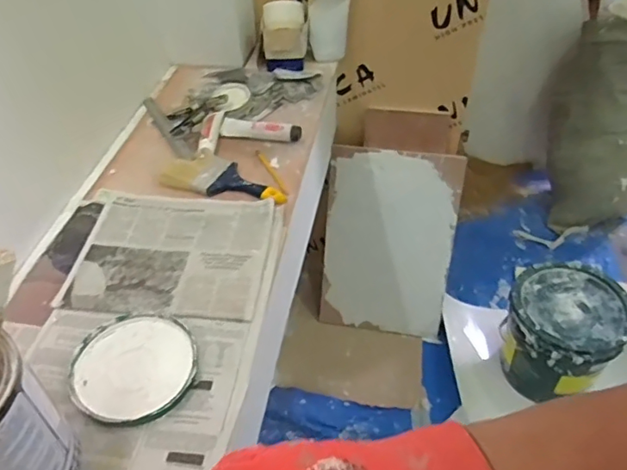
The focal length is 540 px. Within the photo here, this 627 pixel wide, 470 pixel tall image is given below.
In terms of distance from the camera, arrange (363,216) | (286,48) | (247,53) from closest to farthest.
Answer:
(286,48), (247,53), (363,216)

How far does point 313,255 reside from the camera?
6.694 ft

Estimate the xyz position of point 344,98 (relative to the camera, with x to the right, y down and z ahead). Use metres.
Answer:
(0.091, -0.399, 1.589)

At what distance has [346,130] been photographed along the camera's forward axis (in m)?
1.656

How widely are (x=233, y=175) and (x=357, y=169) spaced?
681mm

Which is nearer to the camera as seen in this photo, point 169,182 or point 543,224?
point 169,182

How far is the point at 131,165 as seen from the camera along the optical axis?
1.141 meters

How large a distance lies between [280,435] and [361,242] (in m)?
0.637

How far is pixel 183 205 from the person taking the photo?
1009 mm

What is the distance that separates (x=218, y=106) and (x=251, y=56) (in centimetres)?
26.1

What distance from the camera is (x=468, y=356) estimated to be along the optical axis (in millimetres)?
1806

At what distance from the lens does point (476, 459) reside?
31.2 centimetres

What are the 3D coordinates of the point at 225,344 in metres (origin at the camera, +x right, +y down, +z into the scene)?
(-0.128, 0.159, 0.783)

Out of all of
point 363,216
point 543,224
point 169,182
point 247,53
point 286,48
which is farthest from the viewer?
point 543,224

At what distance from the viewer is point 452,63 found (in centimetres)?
148.4

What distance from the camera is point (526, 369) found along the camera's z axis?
5.238 ft

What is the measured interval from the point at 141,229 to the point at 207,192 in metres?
0.142

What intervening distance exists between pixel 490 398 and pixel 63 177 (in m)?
1.336

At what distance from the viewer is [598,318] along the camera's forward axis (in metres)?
1.510

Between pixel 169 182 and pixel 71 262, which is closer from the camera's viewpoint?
pixel 71 262

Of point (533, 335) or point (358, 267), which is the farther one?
point (358, 267)

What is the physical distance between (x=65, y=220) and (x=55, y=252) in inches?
3.14

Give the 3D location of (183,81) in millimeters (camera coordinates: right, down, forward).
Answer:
(-331, -389, 1364)
